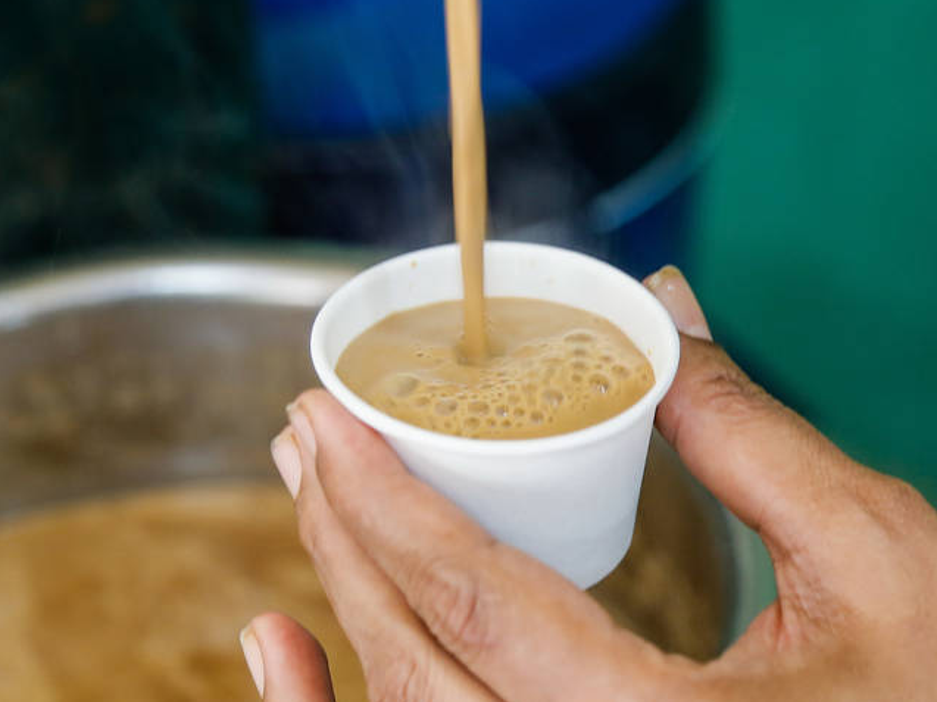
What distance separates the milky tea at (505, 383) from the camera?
12.8 in

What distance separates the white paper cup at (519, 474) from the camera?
11.6 in

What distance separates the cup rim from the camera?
11.3 in

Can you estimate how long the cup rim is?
2.5 in

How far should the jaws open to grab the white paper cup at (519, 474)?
2.7 in

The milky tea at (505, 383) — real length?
2.4 in

